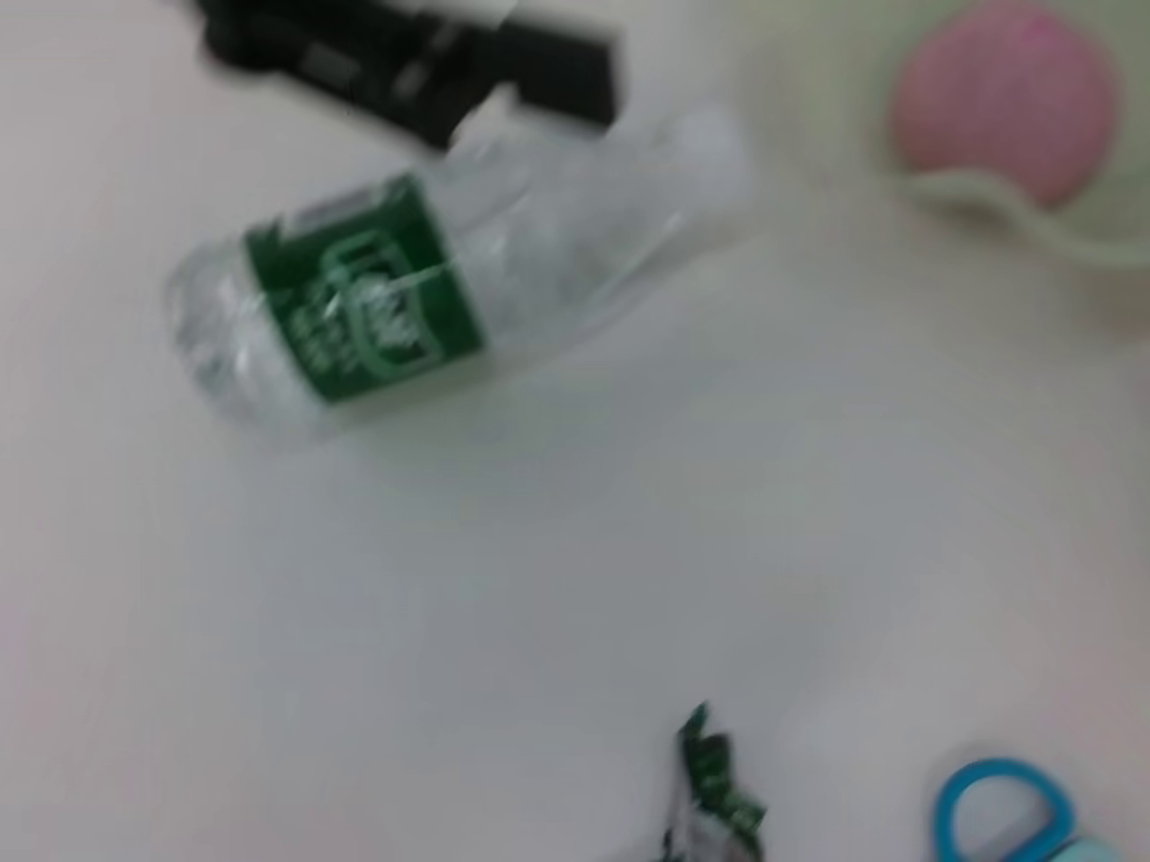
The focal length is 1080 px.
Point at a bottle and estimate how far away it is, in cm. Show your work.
Location: (513, 241)
Opposite edges: (188, 360), (746, 159)
Span in the image = sqrt((746 - 188)**2 + (360 - 159)**2) = 593 px
Actual span ~ 17.3 cm
Depth = focal length * actual span / span in the image = 1080 * 17.3 / 593 = 31.5 cm
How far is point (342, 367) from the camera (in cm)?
30.5
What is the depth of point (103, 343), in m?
0.375
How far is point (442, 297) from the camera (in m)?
0.304
